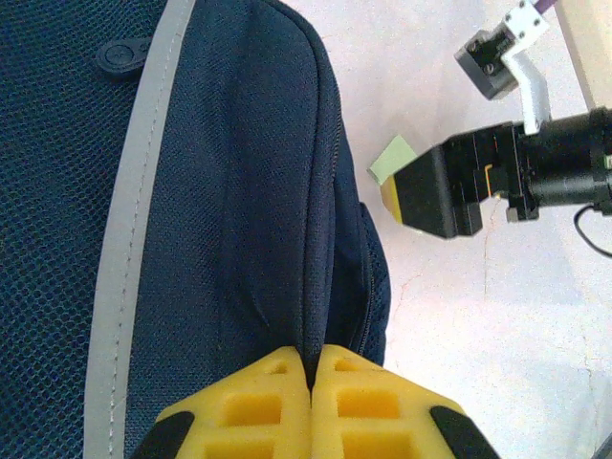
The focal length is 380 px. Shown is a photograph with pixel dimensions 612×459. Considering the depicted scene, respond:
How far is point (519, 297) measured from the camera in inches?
15.46

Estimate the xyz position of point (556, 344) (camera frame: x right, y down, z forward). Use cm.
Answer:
(27.5, 12.8, 41.1)

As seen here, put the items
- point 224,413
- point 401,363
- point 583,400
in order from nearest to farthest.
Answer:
point 224,413 < point 401,363 < point 583,400

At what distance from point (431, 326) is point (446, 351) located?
27 millimetres

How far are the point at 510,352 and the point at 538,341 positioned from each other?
0.164 feet

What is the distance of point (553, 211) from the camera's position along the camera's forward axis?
0.445 metres

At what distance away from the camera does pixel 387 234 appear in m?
0.323

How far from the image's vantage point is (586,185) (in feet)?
0.703

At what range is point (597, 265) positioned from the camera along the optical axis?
18.69 inches

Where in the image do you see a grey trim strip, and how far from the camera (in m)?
(143, 191), 0.095 m

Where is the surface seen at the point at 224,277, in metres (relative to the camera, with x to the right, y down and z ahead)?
(-0.023, 0.014, 0.105)

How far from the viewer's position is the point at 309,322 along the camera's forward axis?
0.078 m

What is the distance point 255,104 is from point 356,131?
0.237 metres

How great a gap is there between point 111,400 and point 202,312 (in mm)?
29

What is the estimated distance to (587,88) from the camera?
52.9cm

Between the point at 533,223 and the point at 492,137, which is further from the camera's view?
the point at 533,223

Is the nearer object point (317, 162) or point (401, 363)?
point (317, 162)

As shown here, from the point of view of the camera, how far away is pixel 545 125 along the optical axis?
22.9cm
